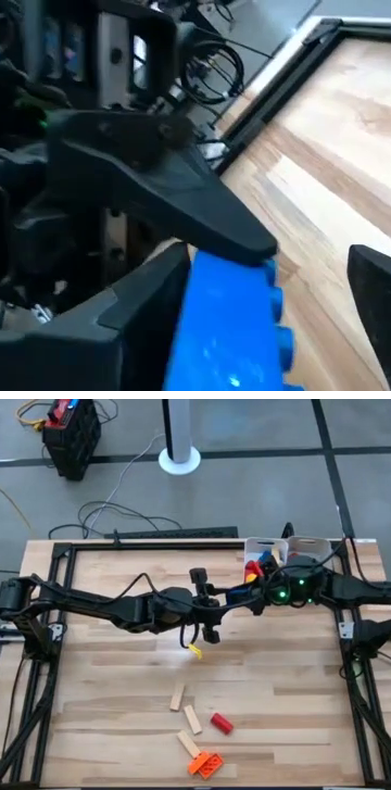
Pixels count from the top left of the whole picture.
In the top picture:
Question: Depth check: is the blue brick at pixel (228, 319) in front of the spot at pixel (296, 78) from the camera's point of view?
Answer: yes

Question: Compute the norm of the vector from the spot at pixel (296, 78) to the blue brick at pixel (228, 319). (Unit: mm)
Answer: 609 millimeters

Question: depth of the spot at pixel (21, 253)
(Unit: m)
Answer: 0.141 meters

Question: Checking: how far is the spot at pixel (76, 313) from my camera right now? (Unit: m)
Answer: 0.066 meters

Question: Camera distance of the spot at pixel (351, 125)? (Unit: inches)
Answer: 18.1 inches

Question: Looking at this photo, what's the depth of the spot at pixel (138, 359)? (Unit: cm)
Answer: 7.1 centimeters

